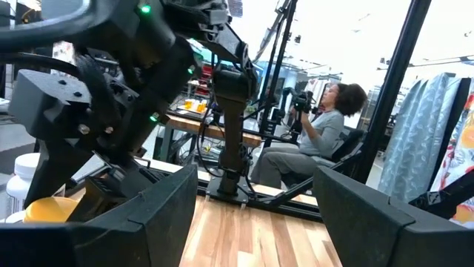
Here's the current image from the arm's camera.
Operator: If the picture loses rows of pixels from its bottom, does the yellow cap located at (45, 214) outlast the white bottle located at (27, 162)?
Robot: no
Operator: Would the yellow cap located at (45, 214) sit on the left once the photo is rotated through 180 degrees?
Robot: no
